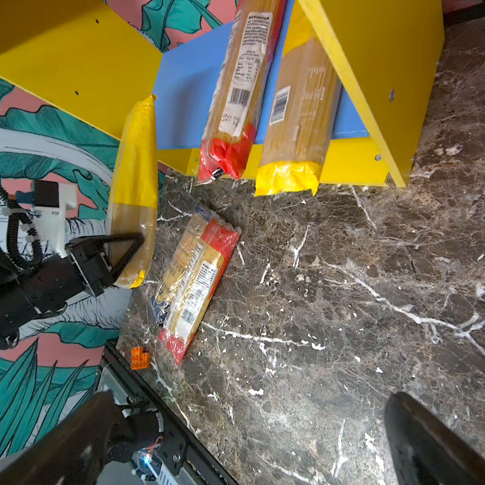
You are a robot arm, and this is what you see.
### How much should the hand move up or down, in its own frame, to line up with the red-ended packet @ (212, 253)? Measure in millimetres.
157 millimeters down.

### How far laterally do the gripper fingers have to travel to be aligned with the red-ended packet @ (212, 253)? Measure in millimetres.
73 millimeters left.

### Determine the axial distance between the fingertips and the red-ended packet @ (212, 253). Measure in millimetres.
Approx. 410 millimeters.

